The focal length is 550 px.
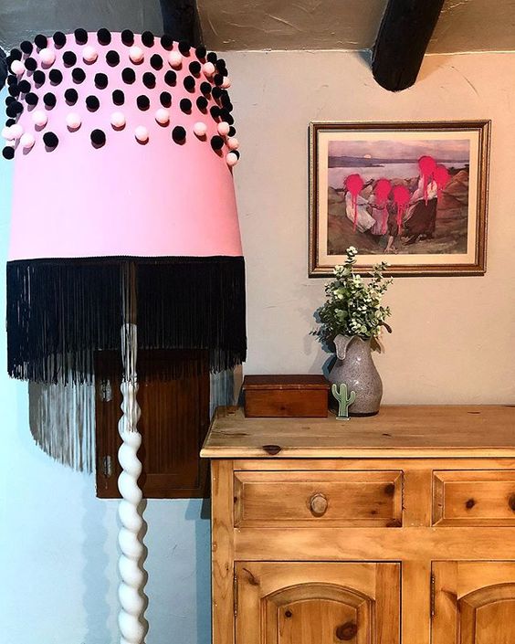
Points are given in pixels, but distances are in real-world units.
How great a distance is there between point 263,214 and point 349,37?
540mm

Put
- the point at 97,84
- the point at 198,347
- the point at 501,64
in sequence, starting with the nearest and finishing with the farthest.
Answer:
the point at 97,84 → the point at 198,347 → the point at 501,64

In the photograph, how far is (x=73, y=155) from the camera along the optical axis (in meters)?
0.99

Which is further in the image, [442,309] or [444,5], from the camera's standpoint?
[442,309]

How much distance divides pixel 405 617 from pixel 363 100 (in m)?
1.36

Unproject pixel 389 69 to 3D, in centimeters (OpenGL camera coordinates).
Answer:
(37, 70, -152)

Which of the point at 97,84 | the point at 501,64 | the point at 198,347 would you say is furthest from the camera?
the point at 501,64

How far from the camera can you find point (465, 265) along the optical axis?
5.29 ft

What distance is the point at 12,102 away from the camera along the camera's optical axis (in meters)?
1.05

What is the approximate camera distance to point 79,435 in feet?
5.41

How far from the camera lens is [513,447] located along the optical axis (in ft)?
3.92

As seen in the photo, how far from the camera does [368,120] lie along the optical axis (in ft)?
5.24

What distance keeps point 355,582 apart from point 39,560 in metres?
1.05

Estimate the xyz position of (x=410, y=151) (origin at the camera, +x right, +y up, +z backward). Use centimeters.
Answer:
(45, 50, -160)

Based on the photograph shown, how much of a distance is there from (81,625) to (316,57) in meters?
1.88

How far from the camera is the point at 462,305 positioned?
5.36ft

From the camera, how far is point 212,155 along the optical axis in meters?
1.08

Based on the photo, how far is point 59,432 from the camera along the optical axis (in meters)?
1.66

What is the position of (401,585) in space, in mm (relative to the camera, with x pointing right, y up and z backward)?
(317, -582, -1201)

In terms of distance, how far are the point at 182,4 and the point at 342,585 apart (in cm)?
137

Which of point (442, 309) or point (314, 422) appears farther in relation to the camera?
point (442, 309)

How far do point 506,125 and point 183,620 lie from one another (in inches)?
70.5
